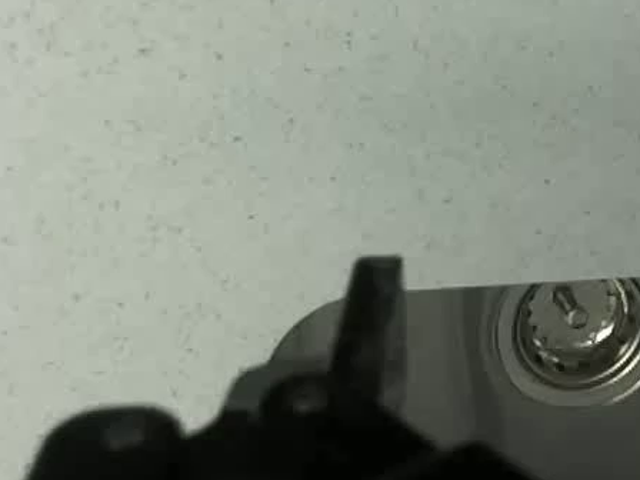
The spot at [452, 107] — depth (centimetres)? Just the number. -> 40.7
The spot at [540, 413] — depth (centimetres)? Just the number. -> 65.1
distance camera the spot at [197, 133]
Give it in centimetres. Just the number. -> 40.6
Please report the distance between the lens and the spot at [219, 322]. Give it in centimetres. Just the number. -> 43.8
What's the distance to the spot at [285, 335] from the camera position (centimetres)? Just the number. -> 44.2
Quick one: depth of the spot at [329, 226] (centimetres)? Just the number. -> 42.4
